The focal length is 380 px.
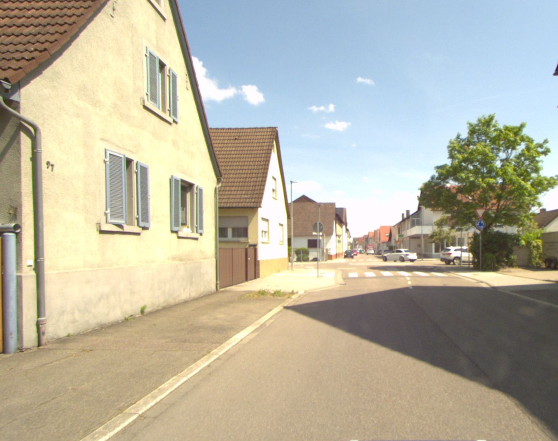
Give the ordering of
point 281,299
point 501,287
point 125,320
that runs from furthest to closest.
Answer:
point 501,287 → point 281,299 → point 125,320

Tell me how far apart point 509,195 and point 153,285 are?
20685 millimetres

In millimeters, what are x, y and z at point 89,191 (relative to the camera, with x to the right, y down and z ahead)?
(-3378, -482, 7999)

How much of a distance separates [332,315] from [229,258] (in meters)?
7.13

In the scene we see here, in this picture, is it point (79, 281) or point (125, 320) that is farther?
point (125, 320)

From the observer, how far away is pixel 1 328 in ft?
20.2

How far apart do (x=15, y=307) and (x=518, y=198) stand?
28.8m

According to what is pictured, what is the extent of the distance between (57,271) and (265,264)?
543 inches

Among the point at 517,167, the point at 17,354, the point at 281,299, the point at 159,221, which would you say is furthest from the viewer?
the point at 517,167

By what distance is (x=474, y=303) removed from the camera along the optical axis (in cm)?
989

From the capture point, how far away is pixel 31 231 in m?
6.58

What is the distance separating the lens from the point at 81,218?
25.4ft

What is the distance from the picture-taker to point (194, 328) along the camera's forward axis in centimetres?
844

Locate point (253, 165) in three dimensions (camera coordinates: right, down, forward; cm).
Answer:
(-113, -297, 2206)

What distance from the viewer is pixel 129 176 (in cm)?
925

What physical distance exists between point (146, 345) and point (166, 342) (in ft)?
1.08

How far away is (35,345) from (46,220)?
1.96m

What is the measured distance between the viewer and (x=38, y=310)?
6582 mm

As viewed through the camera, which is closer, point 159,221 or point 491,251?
point 159,221

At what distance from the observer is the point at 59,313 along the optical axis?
7.04 metres

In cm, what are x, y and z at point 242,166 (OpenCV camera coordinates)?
(-168, -289, 2206)

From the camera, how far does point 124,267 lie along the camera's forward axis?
883 centimetres

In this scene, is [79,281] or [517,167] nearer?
[79,281]
